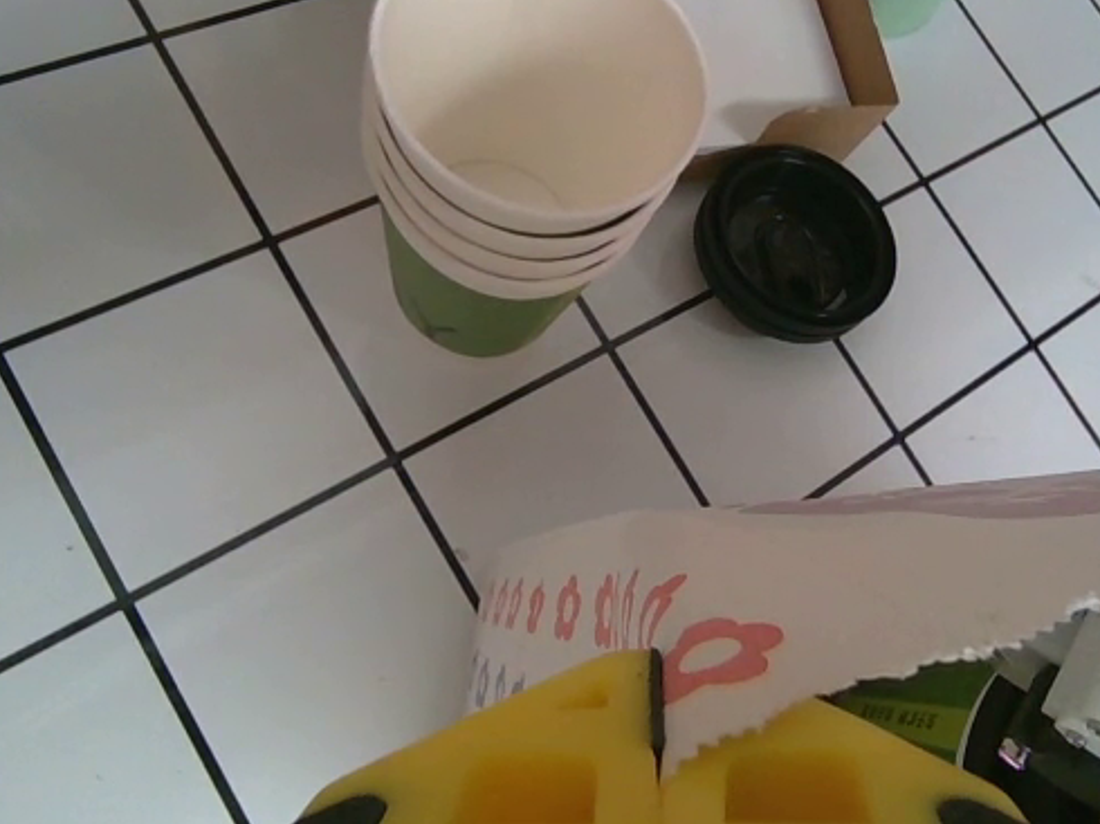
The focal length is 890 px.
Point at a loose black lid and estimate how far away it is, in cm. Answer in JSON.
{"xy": [798, 243], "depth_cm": 40.2}
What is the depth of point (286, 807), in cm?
29.3
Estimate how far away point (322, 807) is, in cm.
6.3
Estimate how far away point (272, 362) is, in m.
0.335
